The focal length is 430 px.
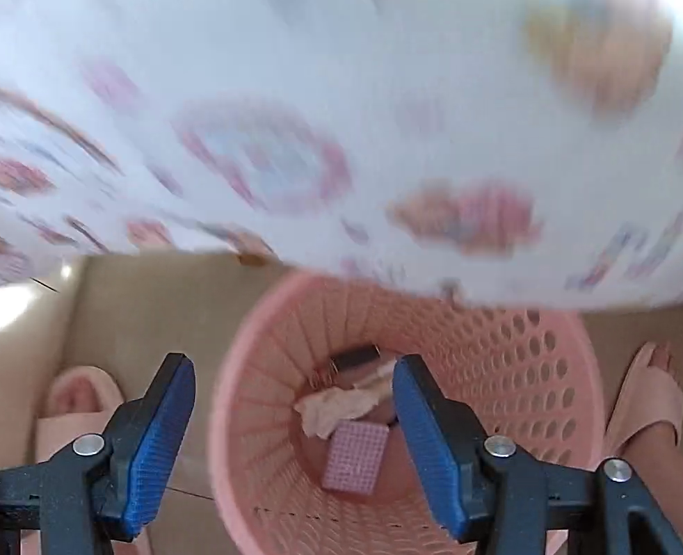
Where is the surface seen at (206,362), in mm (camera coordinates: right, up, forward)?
(-140, -91, 429)

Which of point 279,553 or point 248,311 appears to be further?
point 248,311

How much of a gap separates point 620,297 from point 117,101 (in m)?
0.141

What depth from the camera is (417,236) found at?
0.321ft

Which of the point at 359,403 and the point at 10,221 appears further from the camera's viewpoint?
the point at 359,403

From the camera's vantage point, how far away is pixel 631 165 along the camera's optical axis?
6.4 centimetres

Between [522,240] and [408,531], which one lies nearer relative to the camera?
[522,240]

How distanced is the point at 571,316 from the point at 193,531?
0.408 m

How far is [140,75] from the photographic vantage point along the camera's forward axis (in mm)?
58

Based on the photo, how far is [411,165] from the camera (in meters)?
0.074

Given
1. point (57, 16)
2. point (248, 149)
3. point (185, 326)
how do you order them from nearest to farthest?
point (57, 16), point (248, 149), point (185, 326)

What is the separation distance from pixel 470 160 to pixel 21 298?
40.6 centimetres

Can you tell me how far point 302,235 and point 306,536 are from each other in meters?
0.245

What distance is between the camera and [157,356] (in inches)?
16.78

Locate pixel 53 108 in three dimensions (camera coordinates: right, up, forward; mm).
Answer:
(-55, 33, 64)

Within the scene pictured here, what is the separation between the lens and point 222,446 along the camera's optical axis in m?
0.210

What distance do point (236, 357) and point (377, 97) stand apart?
19.0 cm

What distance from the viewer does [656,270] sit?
0.314ft

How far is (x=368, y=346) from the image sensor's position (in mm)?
438

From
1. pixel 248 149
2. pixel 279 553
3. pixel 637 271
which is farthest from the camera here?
pixel 279 553

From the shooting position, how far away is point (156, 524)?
0.374 meters

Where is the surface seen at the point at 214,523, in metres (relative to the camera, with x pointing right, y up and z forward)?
(-0.125, -0.262, 0.384)

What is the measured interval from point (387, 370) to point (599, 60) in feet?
1.342
